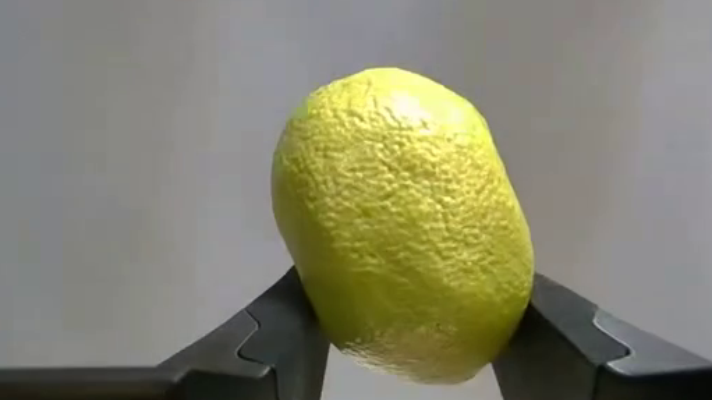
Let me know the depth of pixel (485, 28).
Pixel (485, 28) sits about 0.188 metres away.
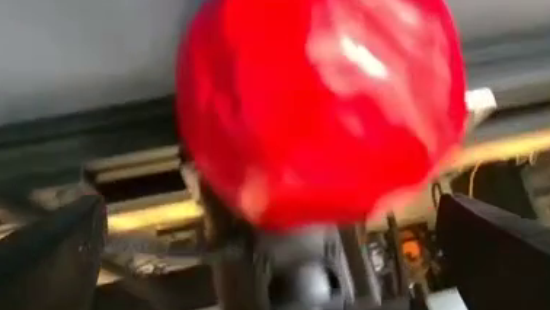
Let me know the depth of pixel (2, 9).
Pixel (2, 9) sits about 0.133 metres away.
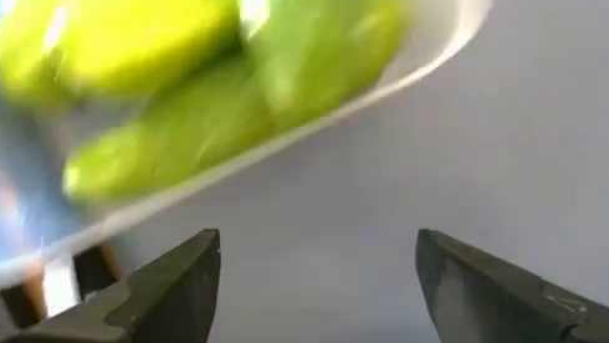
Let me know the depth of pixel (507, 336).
Pixel (507, 336) sits about 0.071 metres away.
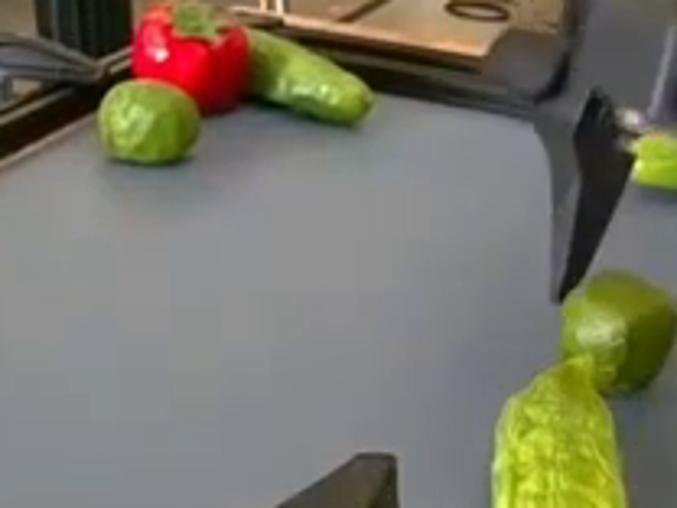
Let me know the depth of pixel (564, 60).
Pixel (564, 60) sits about 0.412 metres away.
